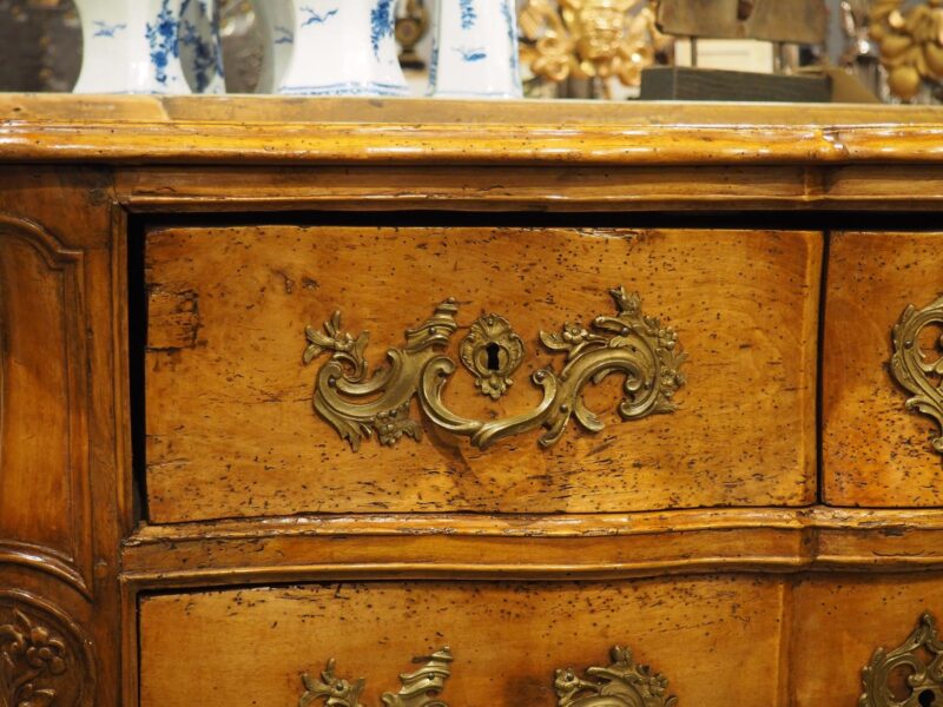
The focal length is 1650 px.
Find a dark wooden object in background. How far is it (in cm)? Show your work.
Position in the image: (731, 85)
Endpoints: (641, 83), (830, 90)
Span in pixels = sqrt((830 - 641)^2 + (90 - 83)^2) = 189 px
True span ≈ 17.0 cm
Depth = focal length * true span / span in pixels = 1650 * 17.0 / 189 = 148.4 cm
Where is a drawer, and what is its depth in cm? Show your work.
Position in the image: (525, 292)
Endpoints: (147, 372), (812, 368)
Span in pixels = sqrt((812 - 147)^2 + (372 - 368)^2) = 665 px
True span ≈ 47.0 cm
Depth = focal length * true span / span in pixels = 1650 * 47.0 / 665 = 116.6 cm
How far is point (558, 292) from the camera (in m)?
1.162
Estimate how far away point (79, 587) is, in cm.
115.4
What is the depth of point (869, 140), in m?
1.146
